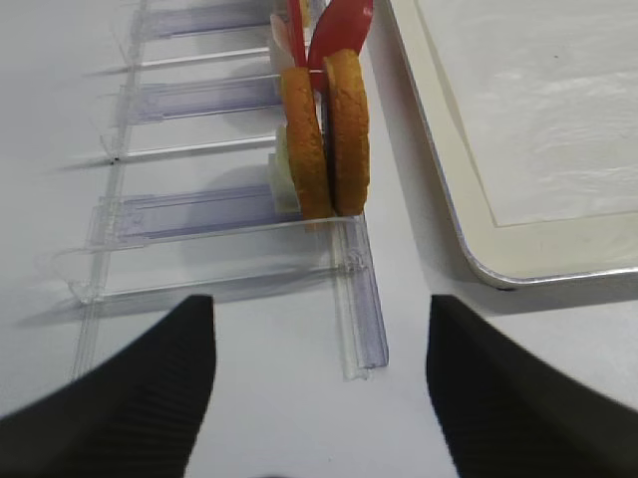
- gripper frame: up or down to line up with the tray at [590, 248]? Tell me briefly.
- Move the gripper down.
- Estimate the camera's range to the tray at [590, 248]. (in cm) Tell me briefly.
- It's about 30.9 centimeters away.
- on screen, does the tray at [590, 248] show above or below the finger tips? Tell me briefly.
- In the image, the tray at [590, 248] is above the finger tips.
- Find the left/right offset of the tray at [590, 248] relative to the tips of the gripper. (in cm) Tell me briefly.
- 17.0 centimeters right to line up with the tray at [590, 248].
